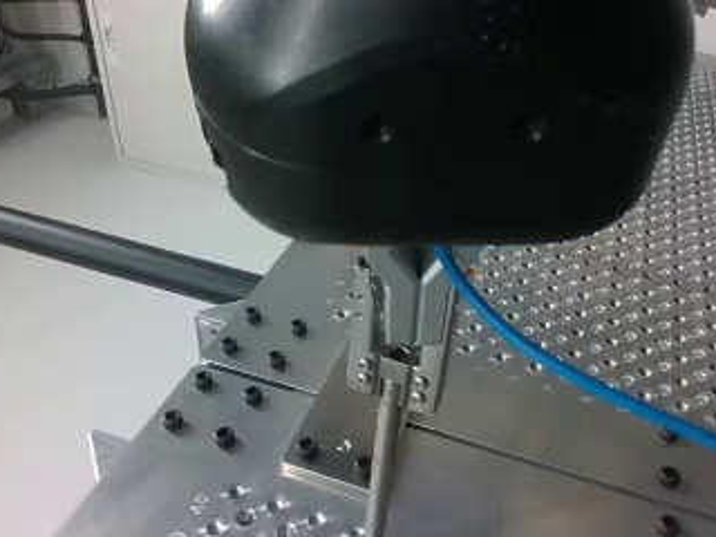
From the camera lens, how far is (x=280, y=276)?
0.450 m

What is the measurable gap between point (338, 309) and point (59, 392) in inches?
40.94

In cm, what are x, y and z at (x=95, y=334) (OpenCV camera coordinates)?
(-54.0, 13.6, 139.9)

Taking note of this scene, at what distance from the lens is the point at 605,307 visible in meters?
0.442

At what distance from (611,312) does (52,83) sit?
206.9cm

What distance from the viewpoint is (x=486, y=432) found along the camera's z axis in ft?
1.154

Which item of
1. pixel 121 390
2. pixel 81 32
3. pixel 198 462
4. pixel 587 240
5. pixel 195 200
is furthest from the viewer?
pixel 81 32

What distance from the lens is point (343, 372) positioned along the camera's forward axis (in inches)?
14.80

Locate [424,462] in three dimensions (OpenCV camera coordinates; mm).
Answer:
(33, 96, 334)

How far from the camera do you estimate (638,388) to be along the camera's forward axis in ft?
1.261

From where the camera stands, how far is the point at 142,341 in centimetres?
138.8

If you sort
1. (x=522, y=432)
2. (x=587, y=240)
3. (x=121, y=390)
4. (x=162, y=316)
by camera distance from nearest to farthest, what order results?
(x=522, y=432)
(x=587, y=240)
(x=121, y=390)
(x=162, y=316)

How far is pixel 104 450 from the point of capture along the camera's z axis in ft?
1.119

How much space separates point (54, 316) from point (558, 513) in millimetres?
1342

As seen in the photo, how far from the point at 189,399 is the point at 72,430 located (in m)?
0.982

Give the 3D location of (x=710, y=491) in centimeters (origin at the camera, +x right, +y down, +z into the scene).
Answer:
(17.2, 10.9, 32.9)

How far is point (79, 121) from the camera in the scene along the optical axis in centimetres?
212.4

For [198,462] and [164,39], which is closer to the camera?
[198,462]

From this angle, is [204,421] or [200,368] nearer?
[204,421]

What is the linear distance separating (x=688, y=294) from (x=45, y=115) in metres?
2.131

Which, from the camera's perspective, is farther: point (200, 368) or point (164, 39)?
point (164, 39)

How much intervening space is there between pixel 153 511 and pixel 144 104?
1.639m

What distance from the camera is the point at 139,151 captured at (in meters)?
1.882
